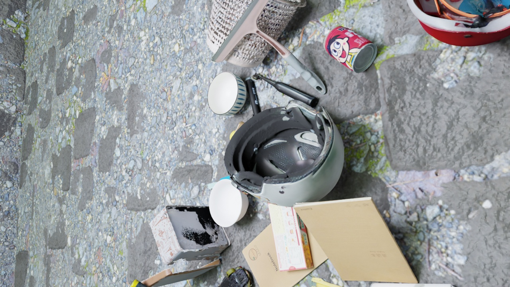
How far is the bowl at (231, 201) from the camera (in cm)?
93.4
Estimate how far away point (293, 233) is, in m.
0.807
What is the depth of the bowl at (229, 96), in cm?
98.3
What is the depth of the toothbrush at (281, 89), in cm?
89.2
